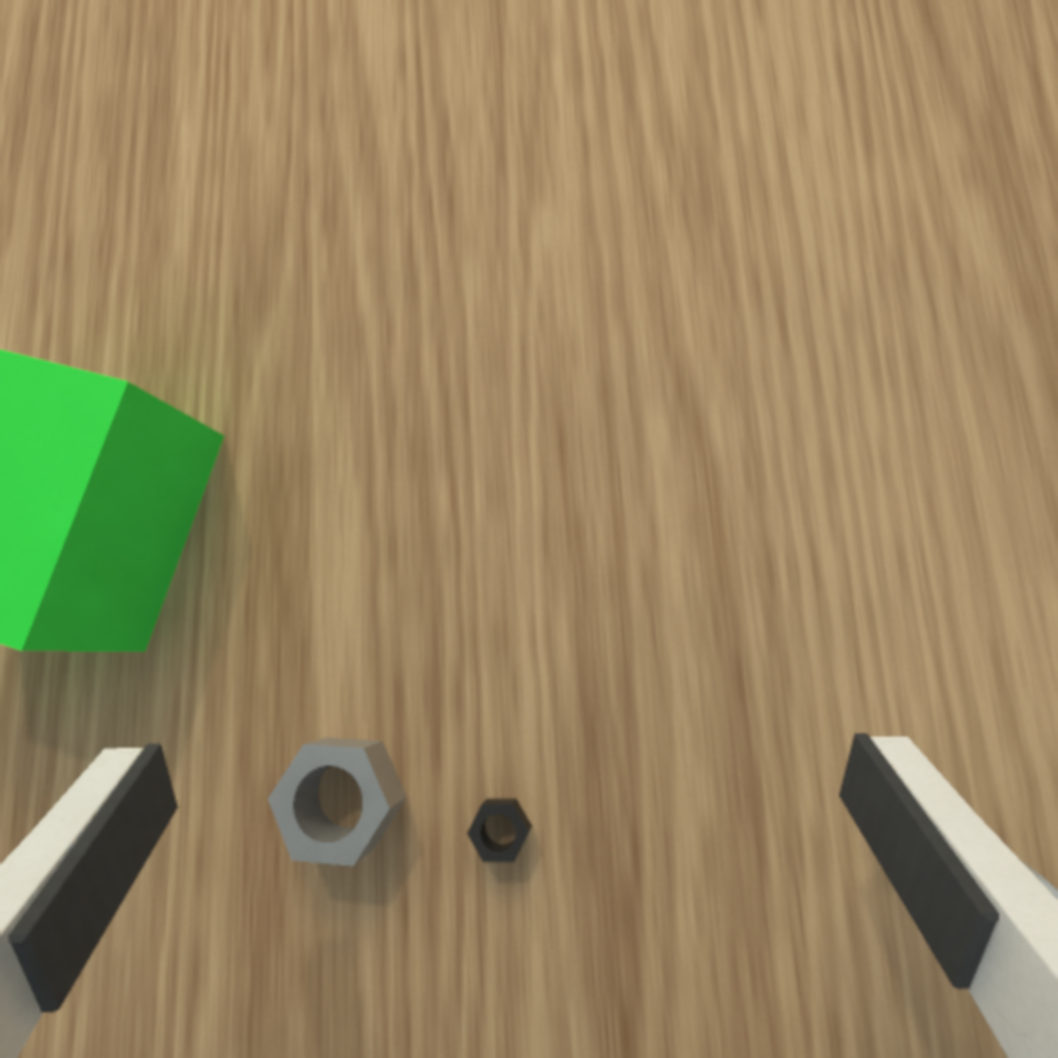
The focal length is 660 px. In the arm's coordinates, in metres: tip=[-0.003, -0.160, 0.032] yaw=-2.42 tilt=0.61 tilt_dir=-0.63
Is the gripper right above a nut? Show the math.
Nut: at (492, 847)
Going straight down, the gripper lands at: (537, 741)
Error right in the image: about -0.007 m
Error up in the image: about -0.017 m
Image right, in the arm's axes = (cos(yaw), sin(yaw)) = (cos(-2.42), sin(-2.42)) = (-0.751, -0.661)
Image up, in the arm's axes = (-sin(yaw), cos(yaw)) = (0.661, -0.751)
Move = error right * image right + error up * image up = -0.007 * (-0.751, -0.661) + (-0.017) * (0.661, -0.751) = (-0.006, 0.017) m
Goal = tip + move = (-0.003, -0.160) + (-0.006, 0.017) = (-0.009, -0.143) m
Length of the move = sqrt((-0.006)^2 + 0.017^2) = 0.018 m
Lined up (within 0.02 m)? 0.018 < 0.02, so yes
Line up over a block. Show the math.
Block: at (91, 505)
Going straight down, the gripper lands at: (537, 741)
Error right in the image: about -0.073 m
Error up in the image: about 0.041 m
Image right, in the arm's axes = (cos(yaw), sin(yaw)) = (cos(-2.42), sin(-2.42)) = (-0.751, -0.661)
Image up, in the arm's axes = (-sin(yaw), cos(yaw)) = (0.661, -0.751)
Move = error right * image right + error up * image up = -0.073 * (-0.751, -0.661) + 0.041 * (0.661, -0.751) = (0.082, 0.017) m
Goal = tip + move = (-0.003, -0.160) + (0.082, 0.017) = (0.079, -0.143) m
Length of the move = sqrt(0.082^2 + 0.017^2) = 0.084 m
Lined up already (within 0.02 m)? 0.084 >= 0.02, so no
